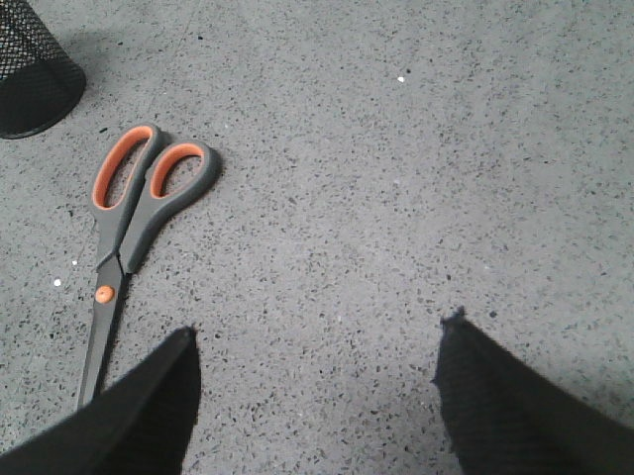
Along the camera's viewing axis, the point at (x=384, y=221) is 0.272 m out.
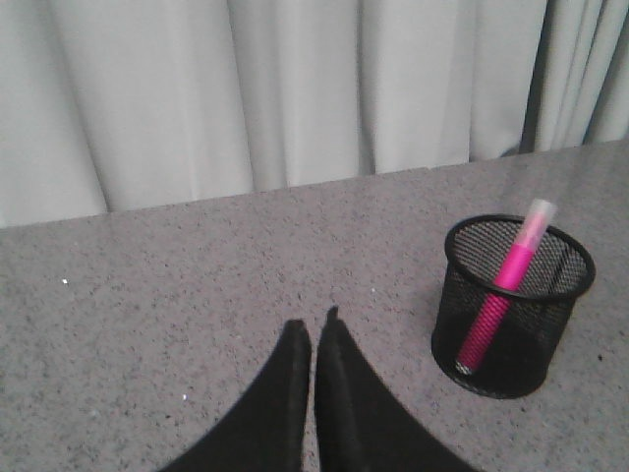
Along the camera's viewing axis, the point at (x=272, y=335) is 0.378 m out.
